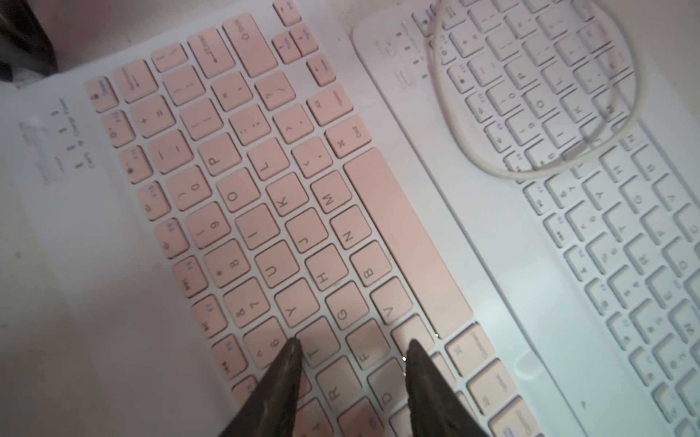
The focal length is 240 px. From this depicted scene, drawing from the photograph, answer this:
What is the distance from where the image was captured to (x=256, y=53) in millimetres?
113

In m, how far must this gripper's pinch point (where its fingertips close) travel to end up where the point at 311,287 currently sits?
0.028

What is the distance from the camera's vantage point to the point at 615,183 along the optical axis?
11.6 centimetres

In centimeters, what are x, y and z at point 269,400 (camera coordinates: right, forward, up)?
(-2.2, 6.5, -4.7)

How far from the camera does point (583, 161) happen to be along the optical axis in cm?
11.6

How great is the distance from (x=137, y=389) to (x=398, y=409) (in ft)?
0.310

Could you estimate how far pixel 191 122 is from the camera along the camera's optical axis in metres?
0.105

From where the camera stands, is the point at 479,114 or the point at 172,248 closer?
the point at 172,248

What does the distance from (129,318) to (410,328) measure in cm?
10.7

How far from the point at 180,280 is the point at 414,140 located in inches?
4.41

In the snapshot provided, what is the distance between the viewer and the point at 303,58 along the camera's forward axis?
0.378ft

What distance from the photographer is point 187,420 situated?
8.6 centimetres

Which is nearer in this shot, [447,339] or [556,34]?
[447,339]

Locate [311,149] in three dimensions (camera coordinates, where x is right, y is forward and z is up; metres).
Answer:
(-0.018, 0.108, 0.027)

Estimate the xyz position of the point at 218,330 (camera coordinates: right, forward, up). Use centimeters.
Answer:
(-5.0, 9.1, -4.1)

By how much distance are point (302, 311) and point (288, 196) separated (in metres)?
0.044

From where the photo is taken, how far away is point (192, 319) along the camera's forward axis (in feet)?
0.301

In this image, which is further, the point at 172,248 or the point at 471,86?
the point at 471,86

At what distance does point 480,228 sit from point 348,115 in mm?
76

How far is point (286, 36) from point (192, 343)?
5.12 inches

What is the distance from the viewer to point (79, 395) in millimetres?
85

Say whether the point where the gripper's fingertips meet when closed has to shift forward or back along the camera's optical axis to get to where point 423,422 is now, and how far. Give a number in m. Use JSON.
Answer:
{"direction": "back", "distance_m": 0.020}

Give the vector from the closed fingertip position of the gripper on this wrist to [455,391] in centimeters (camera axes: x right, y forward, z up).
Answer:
(4.1, 0.0, -1.4)

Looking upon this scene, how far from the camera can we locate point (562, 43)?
0.126 meters

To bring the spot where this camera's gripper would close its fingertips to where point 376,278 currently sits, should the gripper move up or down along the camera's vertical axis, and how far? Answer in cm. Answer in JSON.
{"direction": "up", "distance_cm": 2.6}
